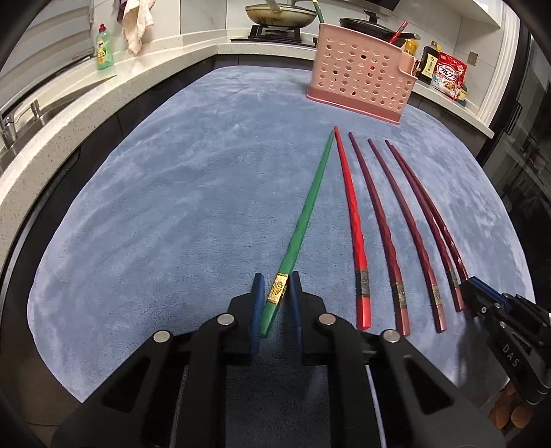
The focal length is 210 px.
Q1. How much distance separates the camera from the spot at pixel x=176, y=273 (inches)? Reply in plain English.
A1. 4.8 inches.

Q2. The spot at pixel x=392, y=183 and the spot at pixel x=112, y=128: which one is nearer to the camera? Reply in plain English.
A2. The spot at pixel x=392, y=183 is in front.

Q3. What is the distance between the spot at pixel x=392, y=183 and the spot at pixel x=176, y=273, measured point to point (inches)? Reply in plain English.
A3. 8.4 inches or so.

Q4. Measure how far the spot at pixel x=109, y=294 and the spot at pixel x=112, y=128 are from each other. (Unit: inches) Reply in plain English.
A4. I get 11.3 inches.

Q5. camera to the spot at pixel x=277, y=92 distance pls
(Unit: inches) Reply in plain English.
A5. 12.6 inches.

